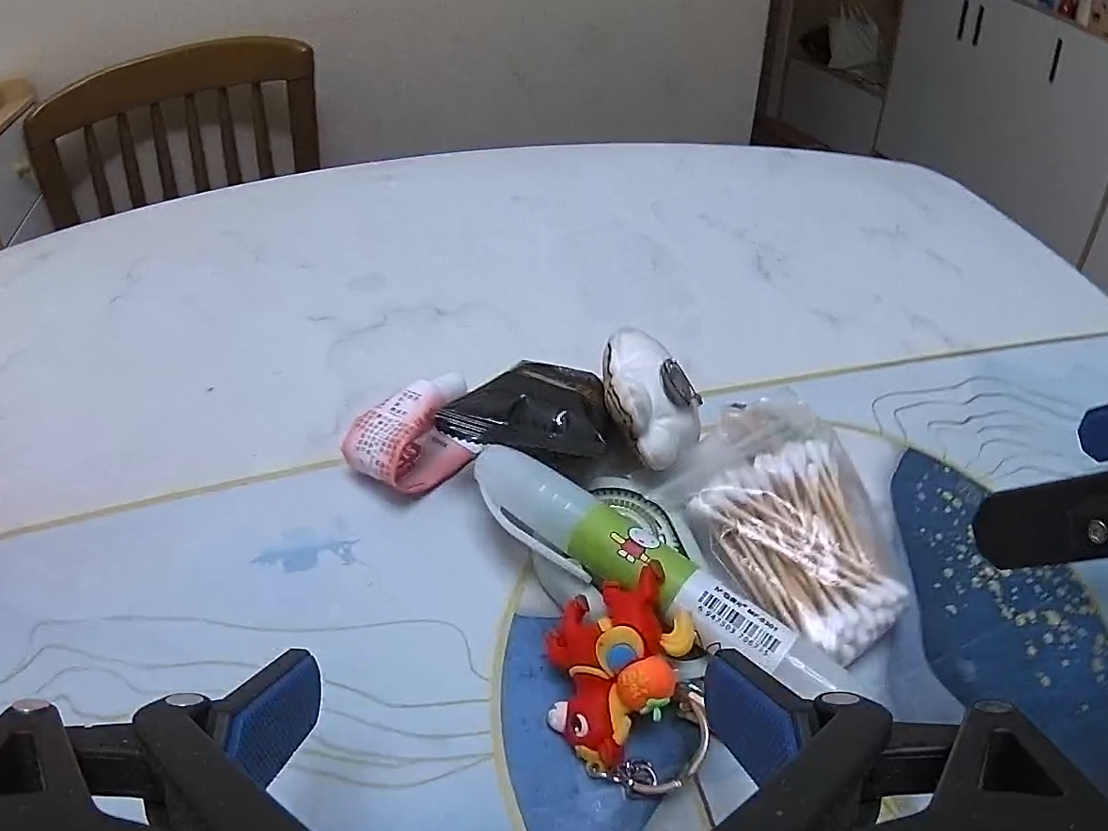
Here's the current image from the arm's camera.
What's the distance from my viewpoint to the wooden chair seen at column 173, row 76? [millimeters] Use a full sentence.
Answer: The depth of the wooden chair seen at column 173, row 76 is 800 millimeters.
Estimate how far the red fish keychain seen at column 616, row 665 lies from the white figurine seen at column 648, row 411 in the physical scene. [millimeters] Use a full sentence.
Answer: The direct distance between the white figurine seen at column 648, row 411 and the red fish keychain seen at column 616, row 665 works out to 93 millimeters.
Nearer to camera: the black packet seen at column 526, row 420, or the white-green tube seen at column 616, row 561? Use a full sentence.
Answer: Between the black packet seen at column 526, row 420 and the white-green tube seen at column 616, row 561, the one that comes first in depth is the white-green tube.
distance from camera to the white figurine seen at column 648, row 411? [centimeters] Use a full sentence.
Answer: The camera sees the white figurine seen at column 648, row 411 at a depth of 23.4 centimeters.
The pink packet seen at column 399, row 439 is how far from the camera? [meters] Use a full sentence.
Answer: Measured from the camera, the pink packet seen at column 399, row 439 is 0.237 meters away.
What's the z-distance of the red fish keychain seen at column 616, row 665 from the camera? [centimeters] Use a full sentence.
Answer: The camera sees the red fish keychain seen at column 616, row 665 at a depth of 17.9 centimeters.
